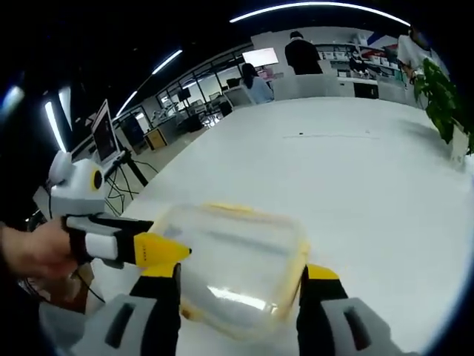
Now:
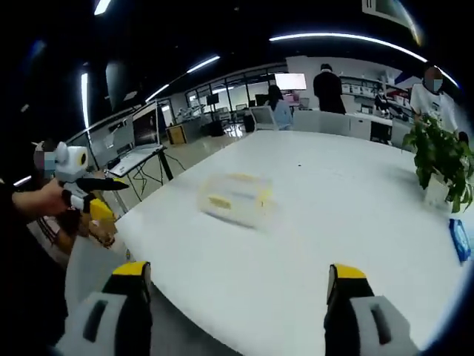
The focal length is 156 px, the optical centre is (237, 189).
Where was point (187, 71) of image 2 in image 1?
[152, 72]
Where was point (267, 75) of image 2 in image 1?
[235, 59]
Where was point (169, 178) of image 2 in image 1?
[144, 185]
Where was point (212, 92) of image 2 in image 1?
[182, 88]
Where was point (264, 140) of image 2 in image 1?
[246, 116]
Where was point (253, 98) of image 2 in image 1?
[225, 84]
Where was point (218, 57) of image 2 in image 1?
[181, 50]
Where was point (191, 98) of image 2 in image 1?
[163, 99]
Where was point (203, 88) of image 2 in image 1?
[173, 87]
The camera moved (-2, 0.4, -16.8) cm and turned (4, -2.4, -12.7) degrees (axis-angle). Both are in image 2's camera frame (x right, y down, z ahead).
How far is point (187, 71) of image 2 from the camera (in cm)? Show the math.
In image 1: (152, 72)
Lens distortion: too large to triangulate
Depth: about 381.5 cm
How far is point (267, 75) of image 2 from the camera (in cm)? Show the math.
In image 1: (235, 59)
Lens distortion: too large to triangulate
Depth: about 420.4 cm
